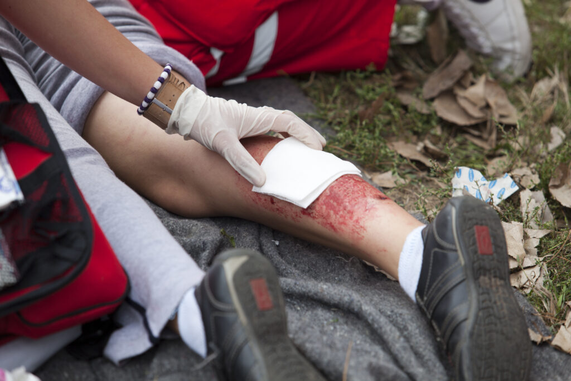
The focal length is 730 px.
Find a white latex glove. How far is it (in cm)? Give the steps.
Position in the image: (235, 127)
Edge pixels: (170, 115), (323, 146)
Size in the image = sqrt((323 - 170)**2 + (146 - 115)**2) = 156 px
Actual size ~ 17.3 cm
Distance from the camera = focal length * actual size / size in the image = 730 * 17.3 / 156 = 81.0 cm
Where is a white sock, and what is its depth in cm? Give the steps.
Position in the image: (411, 262)
Edge pixels: (407, 294), (417, 227)
Size in the image = sqrt((417 - 407)**2 + (294 - 227)**2) = 68 px
Actual size ~ 6.9 cm
Distance from the camera = focal length * actual size / size in the image = 730 * 6.9 / 68 = 74.1 cm
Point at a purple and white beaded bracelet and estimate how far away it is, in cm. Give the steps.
Position in the image: (154, 90)
Edge pixels: (139, 114), (170, 64)
Size in the image = sqrt((170 - 139)**2 + (114 - 64)**2) = 59 px
Actual size ~ 6.5 cm
Distance from the camera = focal length * actual size / size in the image = 730 * 6.5 / 59 = 80.4 cm
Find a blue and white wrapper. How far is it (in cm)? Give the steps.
Position in the image: (482, 186)
Edge pixels: (452, 180), (516, 191)
Size in the image = sqrt((516 - 452)**2 + (191 - 180)**2) = 65 px
Actual size ~ 8.6 cm
Distance from the camera = focal length * actual size / size in the image = 730 * 8.6 / 65 = 96.6 cm
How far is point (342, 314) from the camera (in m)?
0.759
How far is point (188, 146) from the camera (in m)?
0.862
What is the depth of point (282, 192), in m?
0.790
